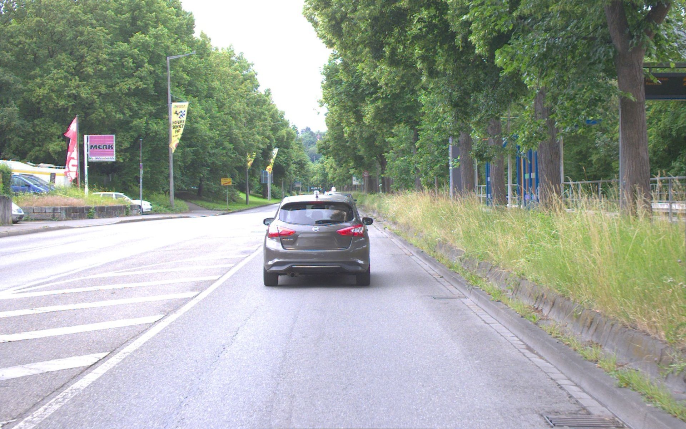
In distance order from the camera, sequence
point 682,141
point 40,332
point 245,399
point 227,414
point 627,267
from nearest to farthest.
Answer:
1. point 227,414
2. point 245,399
3. point 627,267
4. point 40,332
5. point 682,141

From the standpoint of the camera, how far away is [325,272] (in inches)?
749

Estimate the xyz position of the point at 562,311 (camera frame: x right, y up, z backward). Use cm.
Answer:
(248, -112, -1367)

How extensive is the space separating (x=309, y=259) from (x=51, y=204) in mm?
43205

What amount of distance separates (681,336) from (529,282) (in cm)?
733

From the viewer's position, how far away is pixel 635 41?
60.6 ft

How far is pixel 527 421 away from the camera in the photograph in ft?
27.0

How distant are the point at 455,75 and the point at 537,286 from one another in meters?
19.9

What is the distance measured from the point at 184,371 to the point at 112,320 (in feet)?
14.1

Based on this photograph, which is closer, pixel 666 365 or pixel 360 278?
pixel 666 365

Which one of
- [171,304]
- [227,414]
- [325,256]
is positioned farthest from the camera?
[325,256]

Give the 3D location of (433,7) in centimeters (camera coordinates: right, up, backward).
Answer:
(217, 467, -2841)

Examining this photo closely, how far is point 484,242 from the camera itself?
2220cm

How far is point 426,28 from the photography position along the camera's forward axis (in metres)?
29.5

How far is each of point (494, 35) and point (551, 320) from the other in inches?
408

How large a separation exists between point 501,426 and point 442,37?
2160cm

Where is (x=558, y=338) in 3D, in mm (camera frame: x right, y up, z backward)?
(2127, -1239, -11967)

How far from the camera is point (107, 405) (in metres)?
8.81

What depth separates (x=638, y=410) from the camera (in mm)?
8185

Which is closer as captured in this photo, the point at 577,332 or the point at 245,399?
the point at 245,399

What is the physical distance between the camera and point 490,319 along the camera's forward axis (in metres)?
15.1

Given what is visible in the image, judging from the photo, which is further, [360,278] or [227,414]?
[360,278]

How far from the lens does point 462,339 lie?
513 inches
